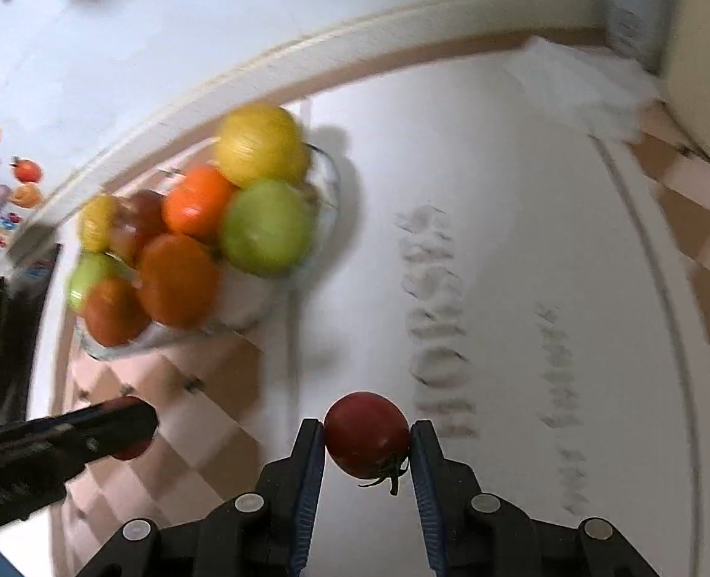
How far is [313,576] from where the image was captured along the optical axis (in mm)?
165

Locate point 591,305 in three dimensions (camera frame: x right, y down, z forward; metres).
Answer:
(0.127, 0.006, 0.176)

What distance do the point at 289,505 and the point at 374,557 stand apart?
0.440 feet

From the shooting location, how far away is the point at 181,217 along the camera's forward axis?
245 millimetres

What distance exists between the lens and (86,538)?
0.229 meters

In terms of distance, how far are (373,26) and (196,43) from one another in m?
0.176

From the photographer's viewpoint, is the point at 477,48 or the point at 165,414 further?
the point at 477,48

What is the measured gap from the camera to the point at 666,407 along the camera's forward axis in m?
0.139

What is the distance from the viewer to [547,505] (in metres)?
0.144

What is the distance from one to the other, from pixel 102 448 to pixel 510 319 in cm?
21.5

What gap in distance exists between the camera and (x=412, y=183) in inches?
9.74

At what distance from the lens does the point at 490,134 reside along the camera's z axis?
244mm

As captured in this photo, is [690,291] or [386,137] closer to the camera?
[690,291]

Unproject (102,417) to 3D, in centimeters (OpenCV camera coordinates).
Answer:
(-11.7, 5.5, 13.8)

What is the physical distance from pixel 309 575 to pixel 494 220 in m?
0.234

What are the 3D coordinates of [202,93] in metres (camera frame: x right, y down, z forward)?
(-0.165, -0.217, 0.351)

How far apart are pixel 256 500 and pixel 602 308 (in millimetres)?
189

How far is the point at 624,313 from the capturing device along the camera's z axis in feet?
0.548

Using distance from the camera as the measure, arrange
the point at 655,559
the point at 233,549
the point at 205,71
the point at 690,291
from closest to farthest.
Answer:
the point at 233,549 → the point at 655,559 → the point at 690,291 → the point at 205,71

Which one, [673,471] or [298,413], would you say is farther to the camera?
[298,413]

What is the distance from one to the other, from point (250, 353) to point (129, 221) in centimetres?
14.7

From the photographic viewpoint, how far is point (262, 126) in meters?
0.216

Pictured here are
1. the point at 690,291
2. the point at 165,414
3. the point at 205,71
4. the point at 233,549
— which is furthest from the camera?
the point at 205,71
